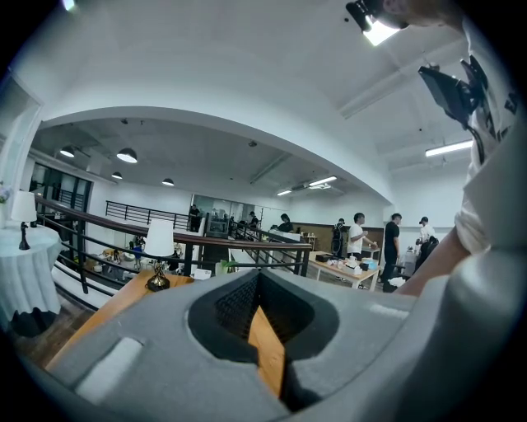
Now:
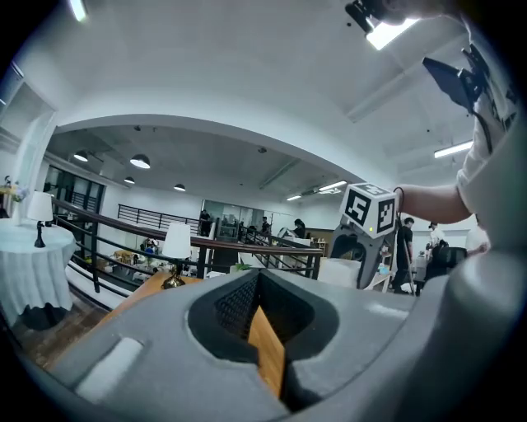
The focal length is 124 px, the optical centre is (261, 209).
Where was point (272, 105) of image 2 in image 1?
[264, 98]
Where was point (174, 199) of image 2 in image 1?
[163, 194]
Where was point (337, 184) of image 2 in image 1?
[327, 179]
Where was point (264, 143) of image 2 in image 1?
[255, 137]
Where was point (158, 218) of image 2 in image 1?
[146, 214]
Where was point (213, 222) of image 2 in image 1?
[203, 217]
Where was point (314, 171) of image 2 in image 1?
[304, 166]
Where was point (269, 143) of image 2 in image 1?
[260, 136]
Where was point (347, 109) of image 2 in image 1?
[339, 105]
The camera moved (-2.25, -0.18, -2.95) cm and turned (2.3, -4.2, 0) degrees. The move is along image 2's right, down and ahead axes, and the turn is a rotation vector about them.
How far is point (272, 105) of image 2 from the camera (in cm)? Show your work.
Match in image 1: (264, 98)
Lens distortion: too large to triangulate
Estimated depth ≈ 137.3 cm
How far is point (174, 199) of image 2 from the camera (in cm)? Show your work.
Match in image 1: (163, 194)
Lens distortion: too large to triangulate
Estimated depth ≈ 501.3 cm
